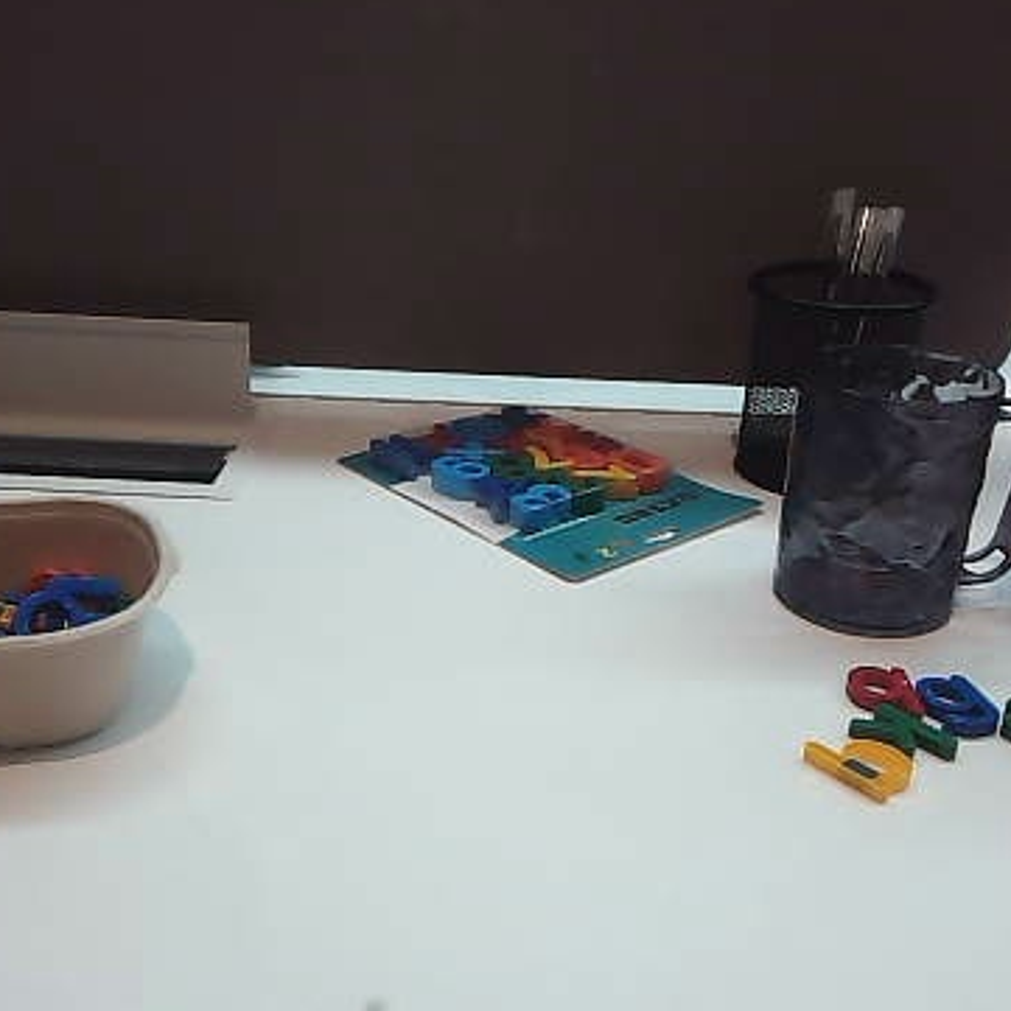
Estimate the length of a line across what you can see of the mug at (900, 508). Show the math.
Actual span ≈ 11.5 cm
Opposite edges: (859, 634), (951, 358)
Apparent span = √((951 − 859)² + (634 − 358)²) = 291 px
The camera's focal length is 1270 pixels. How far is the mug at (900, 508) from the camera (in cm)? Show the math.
Depth = focal length × actual span ÷ apparent span = 1270 × 11.5 ÷ 291 = 50.2 cm
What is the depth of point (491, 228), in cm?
68.7
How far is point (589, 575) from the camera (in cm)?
54.3
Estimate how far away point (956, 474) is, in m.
0.48
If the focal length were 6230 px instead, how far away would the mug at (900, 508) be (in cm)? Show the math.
Depth = focal length × actual span ÷ apparent span = 6230 × 11.5 ÷ 291 = 246.2 cm
